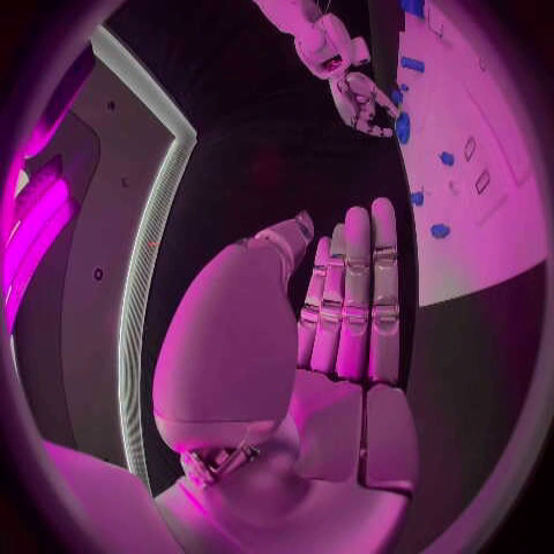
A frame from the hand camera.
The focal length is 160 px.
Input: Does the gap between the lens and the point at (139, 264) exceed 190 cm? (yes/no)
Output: No.
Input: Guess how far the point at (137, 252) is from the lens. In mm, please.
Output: 778
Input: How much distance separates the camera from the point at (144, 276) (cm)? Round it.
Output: 83
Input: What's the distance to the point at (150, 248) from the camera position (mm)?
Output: 849
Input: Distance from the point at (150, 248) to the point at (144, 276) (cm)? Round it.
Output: 15
